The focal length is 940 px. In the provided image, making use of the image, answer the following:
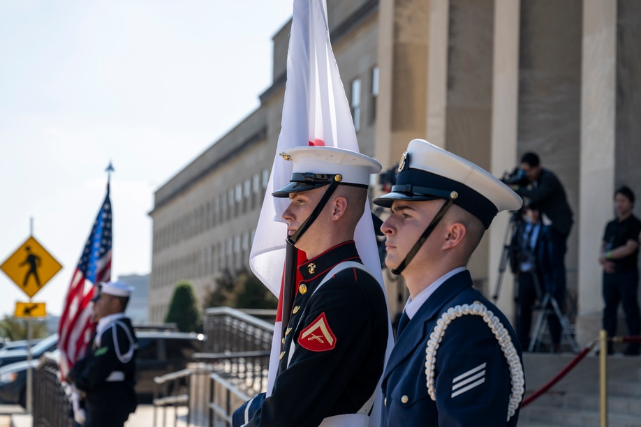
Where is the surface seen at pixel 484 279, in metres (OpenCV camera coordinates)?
(2.63, 1.06, 15.14)

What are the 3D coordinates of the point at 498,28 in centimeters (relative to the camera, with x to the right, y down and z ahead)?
(270, -279, 1426)

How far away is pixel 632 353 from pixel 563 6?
6365 millimetres

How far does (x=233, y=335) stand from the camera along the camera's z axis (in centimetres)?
1516

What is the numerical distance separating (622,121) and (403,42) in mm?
7764

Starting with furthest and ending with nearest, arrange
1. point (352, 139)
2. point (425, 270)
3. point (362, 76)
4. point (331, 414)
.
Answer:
point (362, 76)
point (352, 139)
point (331, 414)
point (425, 270)

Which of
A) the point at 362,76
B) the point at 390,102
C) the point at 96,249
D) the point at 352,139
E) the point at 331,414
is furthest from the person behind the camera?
the point at 362,76

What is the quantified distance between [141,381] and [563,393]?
12.6 metres

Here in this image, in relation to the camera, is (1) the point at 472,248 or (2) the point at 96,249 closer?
(1) the point at 472,248

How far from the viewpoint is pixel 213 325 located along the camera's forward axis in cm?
1685

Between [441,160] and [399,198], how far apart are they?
0.19 m

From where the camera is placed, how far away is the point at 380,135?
18.5 m

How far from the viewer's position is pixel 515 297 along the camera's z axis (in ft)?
35.8

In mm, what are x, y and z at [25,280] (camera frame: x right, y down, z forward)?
(-5932, 1341, 19042)

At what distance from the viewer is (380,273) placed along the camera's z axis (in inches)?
165

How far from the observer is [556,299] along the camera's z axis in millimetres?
9940

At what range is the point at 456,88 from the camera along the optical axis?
15918 millimetres

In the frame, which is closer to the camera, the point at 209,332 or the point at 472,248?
the point at 472,248

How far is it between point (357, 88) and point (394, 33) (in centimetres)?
1070

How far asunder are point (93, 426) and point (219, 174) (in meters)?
47.1

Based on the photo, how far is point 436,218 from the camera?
10.2ft

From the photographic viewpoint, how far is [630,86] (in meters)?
11.4

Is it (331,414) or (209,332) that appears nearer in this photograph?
(331,414)
